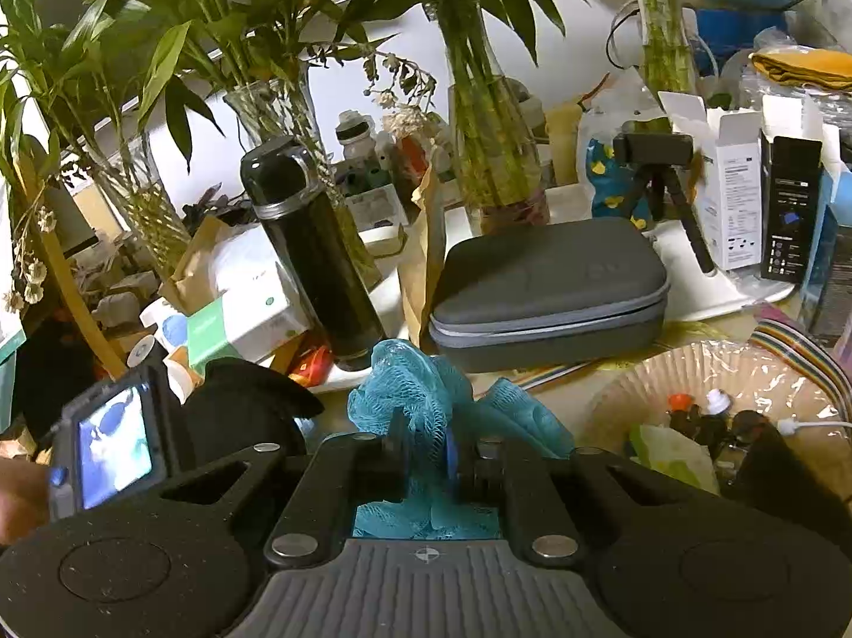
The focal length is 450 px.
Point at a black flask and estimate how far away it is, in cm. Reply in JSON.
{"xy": [279, 175], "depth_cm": 32.8}
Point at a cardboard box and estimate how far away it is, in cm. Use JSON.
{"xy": [726, 205], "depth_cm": 34.9}
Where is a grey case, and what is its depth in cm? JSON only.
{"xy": [566, 293], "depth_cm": 34.3}
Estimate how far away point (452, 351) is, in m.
0.373
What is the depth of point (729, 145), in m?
0.318
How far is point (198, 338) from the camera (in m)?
0.444
